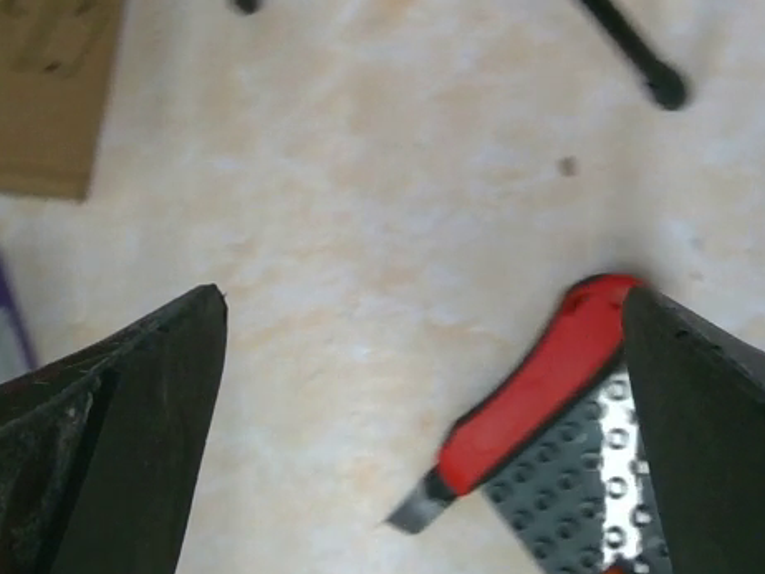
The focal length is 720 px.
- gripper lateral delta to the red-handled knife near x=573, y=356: Right by 7 cm
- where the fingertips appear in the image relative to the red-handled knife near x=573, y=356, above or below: Above
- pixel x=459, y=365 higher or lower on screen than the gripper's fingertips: Lower
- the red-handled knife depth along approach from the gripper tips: 8 cm
